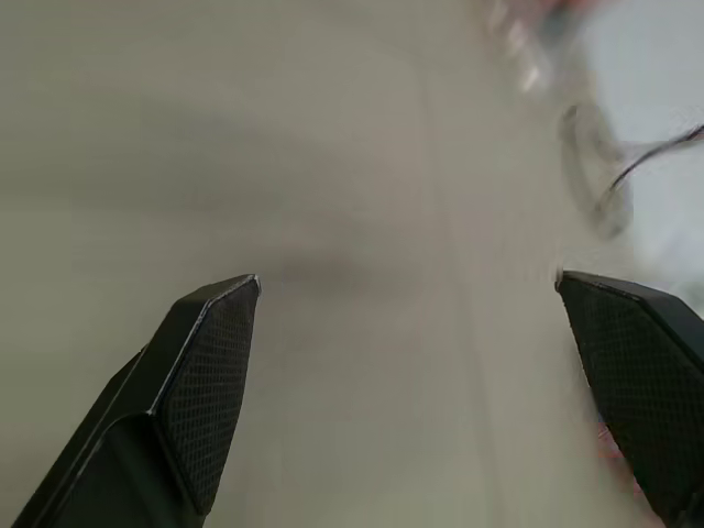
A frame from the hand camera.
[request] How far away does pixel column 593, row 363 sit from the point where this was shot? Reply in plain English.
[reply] I'd estimate 87 mm.
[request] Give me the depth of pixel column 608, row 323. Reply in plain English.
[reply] 81 mm.
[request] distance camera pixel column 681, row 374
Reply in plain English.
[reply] The camera is 63 mm from pixel column 681, row 374.
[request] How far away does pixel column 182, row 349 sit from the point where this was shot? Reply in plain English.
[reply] Estimated at 65 mm.
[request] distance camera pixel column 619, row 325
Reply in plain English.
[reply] I'd say 78 mm.
